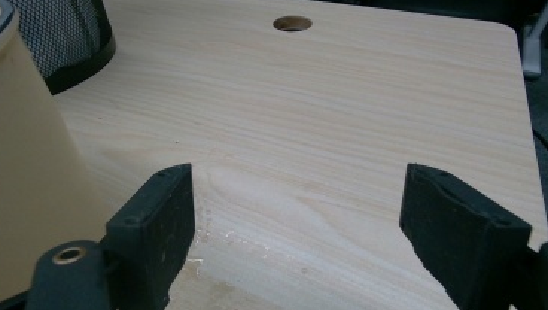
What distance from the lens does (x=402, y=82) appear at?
308mm

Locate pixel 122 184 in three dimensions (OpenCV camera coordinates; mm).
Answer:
(-107, 21, 227)

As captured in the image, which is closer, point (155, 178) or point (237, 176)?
point (155, 178)

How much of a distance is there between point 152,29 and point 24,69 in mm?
337

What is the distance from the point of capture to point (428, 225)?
86 mm

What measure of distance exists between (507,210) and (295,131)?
0.197 m

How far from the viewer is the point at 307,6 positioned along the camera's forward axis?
452 millimetres

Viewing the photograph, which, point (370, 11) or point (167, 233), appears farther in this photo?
point (370, 11)

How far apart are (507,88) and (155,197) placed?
1.089 ft

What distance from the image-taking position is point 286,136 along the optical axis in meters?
0.258

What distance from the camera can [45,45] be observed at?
292mm

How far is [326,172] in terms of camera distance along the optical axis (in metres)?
0.229

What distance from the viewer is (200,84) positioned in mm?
318

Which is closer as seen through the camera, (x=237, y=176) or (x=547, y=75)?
(x=237, y=176)

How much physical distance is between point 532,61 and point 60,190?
1.801 m

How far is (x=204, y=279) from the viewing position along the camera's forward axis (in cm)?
17.5

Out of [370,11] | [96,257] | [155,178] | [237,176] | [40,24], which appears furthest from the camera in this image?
[370,11]

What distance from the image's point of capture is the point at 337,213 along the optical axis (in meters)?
0.203

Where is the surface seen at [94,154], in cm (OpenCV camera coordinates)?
(-14.1, -0.1, 25.0)

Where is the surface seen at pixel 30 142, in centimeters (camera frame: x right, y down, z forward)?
(-8.8, -0.5, 11.5)

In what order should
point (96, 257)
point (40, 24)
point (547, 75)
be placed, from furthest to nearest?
1. point (547, 75)
2. point (40, 24)
3. point (96, 257)

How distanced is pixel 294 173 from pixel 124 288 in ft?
0.553

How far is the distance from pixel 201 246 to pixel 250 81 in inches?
7.17
